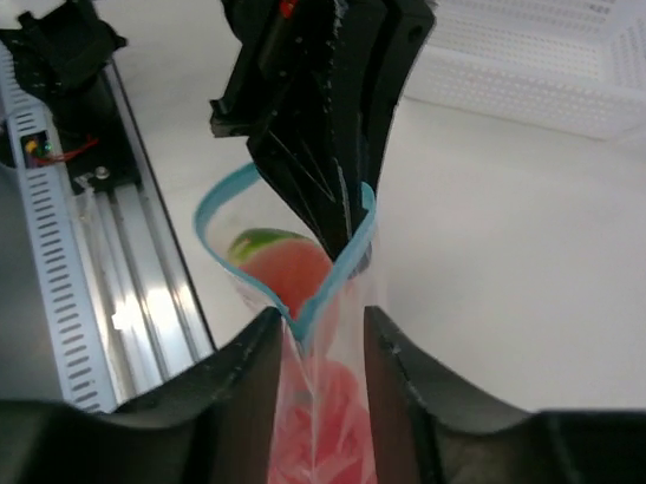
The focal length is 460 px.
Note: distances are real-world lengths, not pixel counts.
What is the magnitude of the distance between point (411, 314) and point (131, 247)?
28.5 cm

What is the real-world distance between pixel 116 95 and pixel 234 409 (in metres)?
0.58

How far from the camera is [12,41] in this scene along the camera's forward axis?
1.341 feet

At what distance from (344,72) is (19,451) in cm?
17.8

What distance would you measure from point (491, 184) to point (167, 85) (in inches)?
16.18

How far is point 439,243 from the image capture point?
0.49m

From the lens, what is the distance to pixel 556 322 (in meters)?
0.45

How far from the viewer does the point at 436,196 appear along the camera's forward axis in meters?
0.52

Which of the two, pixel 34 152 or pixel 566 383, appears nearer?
pixel 566 383

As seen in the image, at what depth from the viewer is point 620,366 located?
43.4cm

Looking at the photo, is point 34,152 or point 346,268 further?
point 34,152

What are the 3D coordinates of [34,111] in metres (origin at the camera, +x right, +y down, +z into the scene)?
(-0.336, -0.152, 0.544)

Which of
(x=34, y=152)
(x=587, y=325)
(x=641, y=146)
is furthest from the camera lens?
(x=641, y=146)

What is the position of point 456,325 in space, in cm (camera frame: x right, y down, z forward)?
(13.0, 8.1, 44.5)

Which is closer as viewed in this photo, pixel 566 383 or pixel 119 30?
pixel 566 383

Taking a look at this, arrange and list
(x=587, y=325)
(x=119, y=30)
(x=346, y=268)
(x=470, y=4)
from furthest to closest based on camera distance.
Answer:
(x=470, y=4), (x=119, y=30), (x=587, y=325), (x=346, y=268)

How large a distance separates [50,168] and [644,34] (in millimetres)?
747

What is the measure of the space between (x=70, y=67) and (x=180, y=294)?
230 millimetres

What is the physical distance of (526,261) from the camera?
1.594 ft

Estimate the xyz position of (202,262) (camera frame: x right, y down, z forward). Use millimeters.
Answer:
(-119, 21, 460)

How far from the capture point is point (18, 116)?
538 mm

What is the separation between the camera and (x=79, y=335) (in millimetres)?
416

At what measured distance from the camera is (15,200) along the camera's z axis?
48.4cm
